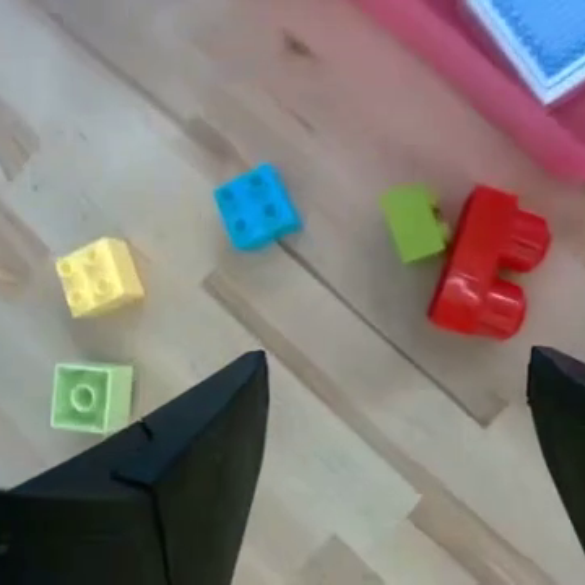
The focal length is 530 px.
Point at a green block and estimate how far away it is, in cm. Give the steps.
Position in the image: (91, 398)
Endpoints: (51, 397), (132, 401)
Span in pixels = sqrt((132 - 51)**2 + (401 - 397)**2) = 81 px
Physical span ~ 3.9 cm
Distance from the camera = focal length * physical span / span in pixels = 530 * 3.9 / 81 = 25.5 cm
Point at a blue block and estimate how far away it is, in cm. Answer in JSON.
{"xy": [255, 205], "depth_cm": 25.4}
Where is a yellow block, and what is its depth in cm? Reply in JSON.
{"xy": [99, 278], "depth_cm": 26.6}
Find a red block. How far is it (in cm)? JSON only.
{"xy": [488, 259], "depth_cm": 22.2}
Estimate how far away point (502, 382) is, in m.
0.250
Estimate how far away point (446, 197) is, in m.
0.259
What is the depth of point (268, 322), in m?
0.271
